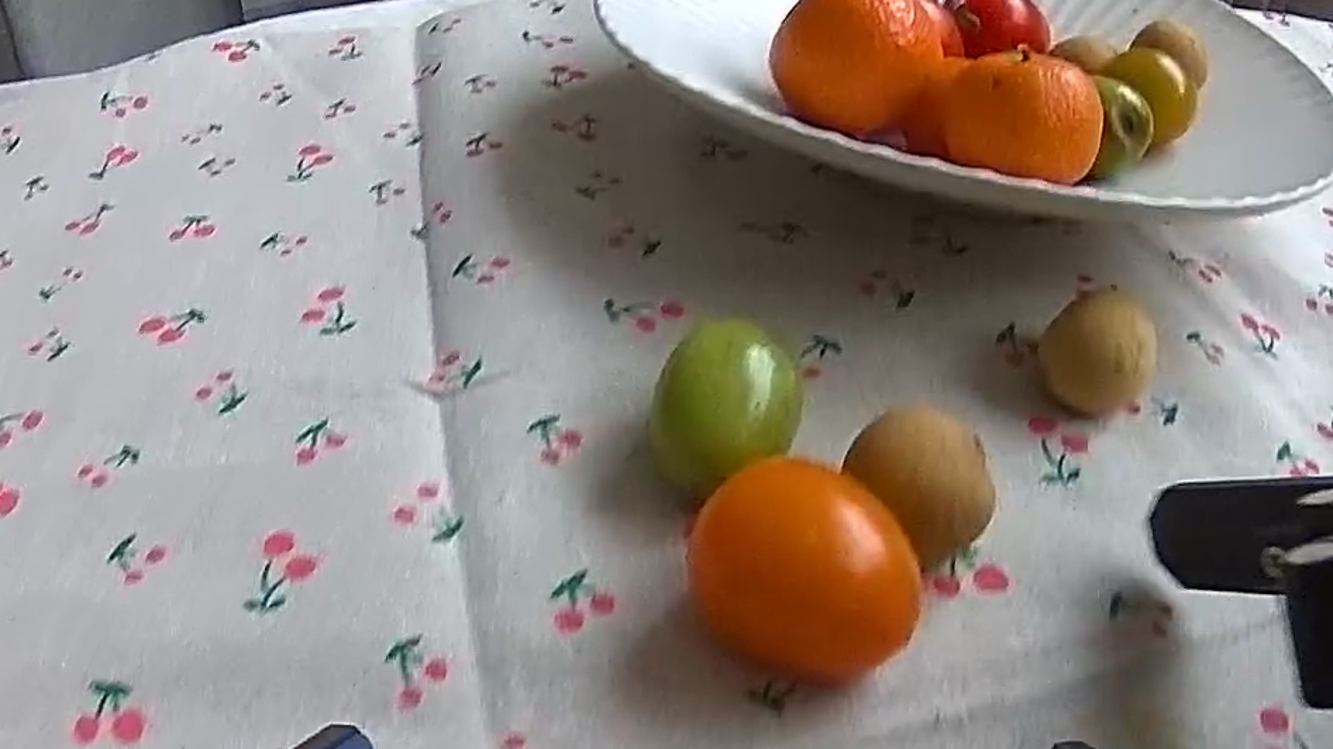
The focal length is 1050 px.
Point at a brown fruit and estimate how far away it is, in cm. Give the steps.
Location: (920, 483)
Edges: (878, 415), (979, 537)
Size in the image = √((979 − 878)² + (537 − 415)²) = 158 px
Real size ≈ 2.7 cm
Depth = focal length × real size / size in the image = 1050 × 2.7 / 158 = 17.9 cm
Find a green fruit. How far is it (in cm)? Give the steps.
Location: (723, 407)
Edges: (647, 440), (795, 359)
Size in the image = √((795 − 647)² + (440 − 359)²) = 169 px
Real size ≈ 3.1 cm
Depth = focal length × real size / size in the image = 1050 × 3.1 / 169 = 19.3 cm
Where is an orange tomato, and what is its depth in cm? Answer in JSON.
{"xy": [803, 566], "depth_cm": 15.2}
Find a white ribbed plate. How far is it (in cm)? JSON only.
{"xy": [712, 6], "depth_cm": 28.5}
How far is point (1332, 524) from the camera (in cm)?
13.4
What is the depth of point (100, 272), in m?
0.24
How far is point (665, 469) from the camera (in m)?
0.19
